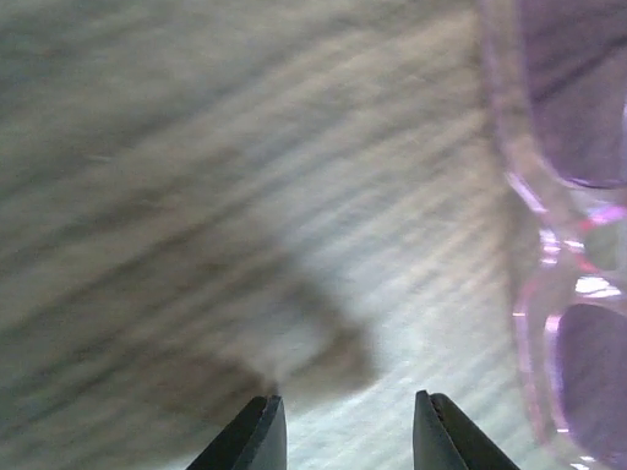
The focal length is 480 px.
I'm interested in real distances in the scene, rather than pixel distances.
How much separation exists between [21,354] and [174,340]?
0.024 m

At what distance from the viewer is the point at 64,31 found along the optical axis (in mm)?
72

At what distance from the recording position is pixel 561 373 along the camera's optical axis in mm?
124

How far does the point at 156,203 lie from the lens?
81 mm

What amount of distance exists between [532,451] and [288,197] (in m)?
0.103

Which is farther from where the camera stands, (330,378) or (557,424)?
(557,424)

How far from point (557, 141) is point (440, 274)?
41 mm

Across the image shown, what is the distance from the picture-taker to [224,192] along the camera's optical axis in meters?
0.085

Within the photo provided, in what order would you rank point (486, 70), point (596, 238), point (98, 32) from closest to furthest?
point (98, 32) < point (486, 70) < point (596, 238)

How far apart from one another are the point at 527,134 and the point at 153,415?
0.095m

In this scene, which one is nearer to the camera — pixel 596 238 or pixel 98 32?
pixel 98 32

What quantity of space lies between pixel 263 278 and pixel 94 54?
45 mm

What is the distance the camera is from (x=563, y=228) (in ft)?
0.369

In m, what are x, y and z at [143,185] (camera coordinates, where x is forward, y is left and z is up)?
(0.080, 0.027, 0.008)

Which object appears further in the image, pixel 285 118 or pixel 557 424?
pixel 557 424

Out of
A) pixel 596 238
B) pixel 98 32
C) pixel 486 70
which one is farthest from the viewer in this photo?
pixel 596 238

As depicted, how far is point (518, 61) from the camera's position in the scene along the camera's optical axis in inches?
3.84

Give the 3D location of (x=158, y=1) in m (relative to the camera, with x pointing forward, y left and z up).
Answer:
(0.075, 0.023, 0.035)

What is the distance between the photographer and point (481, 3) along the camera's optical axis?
92 mm

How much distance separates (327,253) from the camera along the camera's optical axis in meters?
0.094

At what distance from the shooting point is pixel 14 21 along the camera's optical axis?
7.0cm

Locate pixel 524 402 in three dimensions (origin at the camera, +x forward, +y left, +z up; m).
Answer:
(0.123, -0.057, -0.045)

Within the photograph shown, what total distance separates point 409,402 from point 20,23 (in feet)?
0.332
